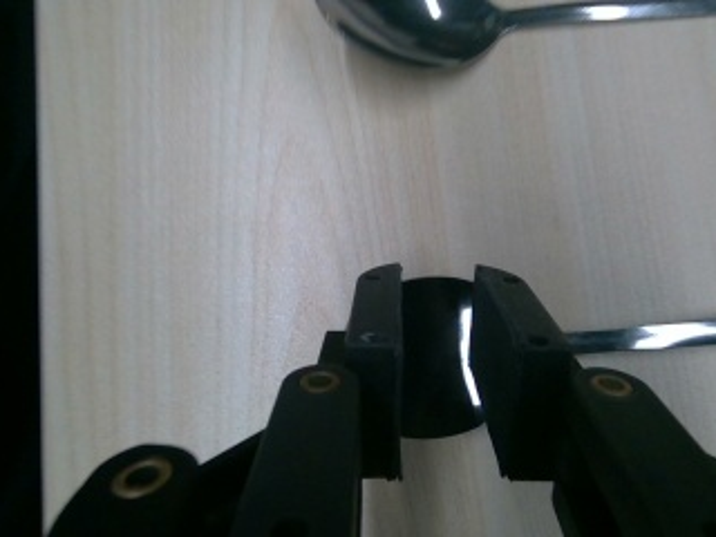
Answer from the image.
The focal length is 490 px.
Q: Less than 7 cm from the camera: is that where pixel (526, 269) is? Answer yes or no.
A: no
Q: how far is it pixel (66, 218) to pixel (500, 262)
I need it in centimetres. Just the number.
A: 11.5
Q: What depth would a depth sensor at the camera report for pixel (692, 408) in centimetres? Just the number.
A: 11.4
